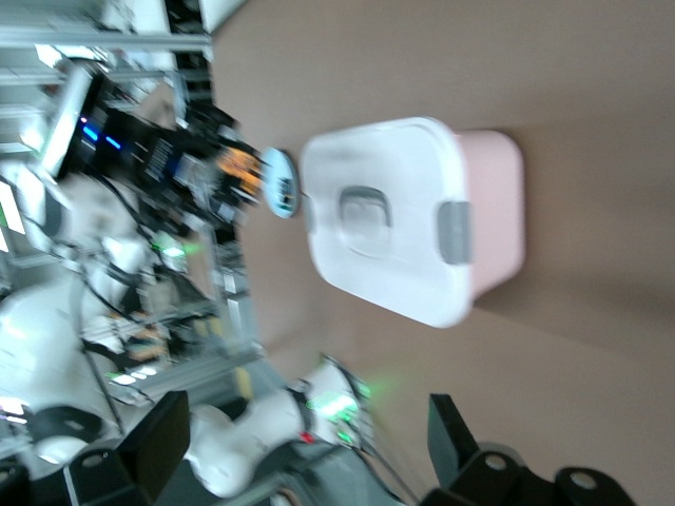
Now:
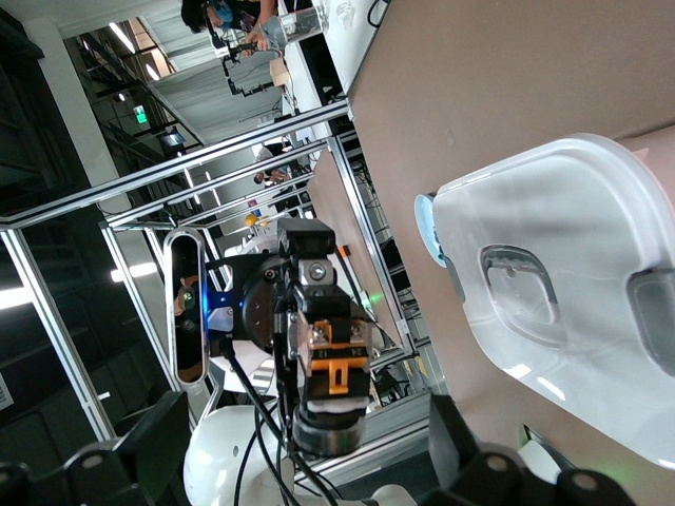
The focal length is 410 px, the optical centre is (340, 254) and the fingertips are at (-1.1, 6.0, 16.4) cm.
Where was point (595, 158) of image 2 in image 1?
[434, 131]
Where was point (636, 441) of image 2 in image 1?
[420, 312]
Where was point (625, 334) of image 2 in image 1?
[427, 242]
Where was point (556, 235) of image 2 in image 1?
[399, 180]
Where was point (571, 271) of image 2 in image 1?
[404, 204]
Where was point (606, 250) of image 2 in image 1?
[428, 190]
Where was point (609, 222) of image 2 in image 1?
[432, 172]
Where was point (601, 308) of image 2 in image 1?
[416, 227]
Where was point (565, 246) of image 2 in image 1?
[403, 187]
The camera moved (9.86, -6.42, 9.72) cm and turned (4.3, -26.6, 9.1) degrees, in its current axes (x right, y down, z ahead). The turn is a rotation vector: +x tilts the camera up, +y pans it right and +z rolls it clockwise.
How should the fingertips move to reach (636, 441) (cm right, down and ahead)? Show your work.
Match in image 1: (420, 312)
Lens distortion: small
Corrected for the turn = (420, 312) rotated by (-4.3, 26.6, -9.1) degrees = (673, 328)
Parallax in y = 328 - 441 = -113 px
Pixels from centre = 328 - 254 = 74 px
Depth = (focal length * move down - pixels from centre * move ahead) / parallax = (410 * (-6.42) - 74 * 9.72) / (-113) = (-2632.2 - 719.28) / (-113) = -3351.48 / (-113) = 29.7 cm
Right of the camera ~ 21.8 cm
Down from the camera ~ 13.7 cm
From the fingertips = (right, down, depth) - fingertips = (21.8, 13.7, 29.7) - (-1.1, 6.0, 16.4) = (22.9, 7.7, 13.3) cm
Between the fingers? no
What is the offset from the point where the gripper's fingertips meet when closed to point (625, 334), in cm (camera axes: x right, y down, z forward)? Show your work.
Match in image 1: (427, 242)
Lens distortion: small
Corrected for the turn = (427, 242) rotated by (-4.3, 26.6, -9.1) degrees = (665, 239)
Parallax in y = 239 - 334 = -95 px
Pixels from centre = 239 - 254 = -15 px
Depth = (focal length * move down - pixels from centre * move ahead) / parallax = (410 * (-6.42) - (-15) * 9.72) / (-95) = (-2632.2 - (-145.8)) / (-95) = -2486.4 / (-95) = 26.2 cm
Right of the camera ~ 18.6 cm
Down from the camera ~ 5.2 cm
From the fingertips = (right, down, depth) - fingertips = (18.6, 5.2, 26.2) - (-1.1, 6.0, 16.4) = (19.7, -0.8, 9.8) cm
Between the fingers? no
